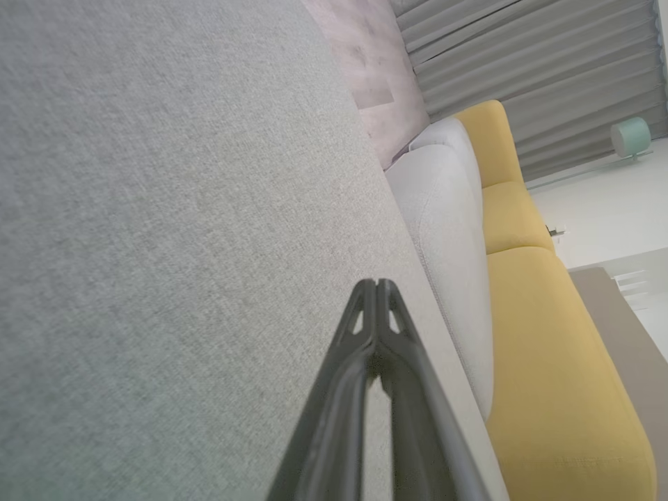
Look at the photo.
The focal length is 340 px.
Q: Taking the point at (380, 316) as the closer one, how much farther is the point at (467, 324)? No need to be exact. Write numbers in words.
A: six hundred twelve millimetres
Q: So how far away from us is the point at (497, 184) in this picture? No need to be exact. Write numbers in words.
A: two thousand five hundred sixty-six millimetres
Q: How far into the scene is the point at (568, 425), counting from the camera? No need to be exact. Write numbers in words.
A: seven hundred three millimetres
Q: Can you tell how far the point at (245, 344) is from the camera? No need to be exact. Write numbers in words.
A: one hundred sixty-five millimetres
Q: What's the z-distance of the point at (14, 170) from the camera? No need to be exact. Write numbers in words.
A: one hundred fifteen millimetres
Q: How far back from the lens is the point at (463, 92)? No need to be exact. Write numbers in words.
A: three thousand one hundred ninety-seven millimetres
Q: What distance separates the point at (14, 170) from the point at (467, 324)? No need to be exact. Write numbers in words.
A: seven hundred twenty-one millimetres
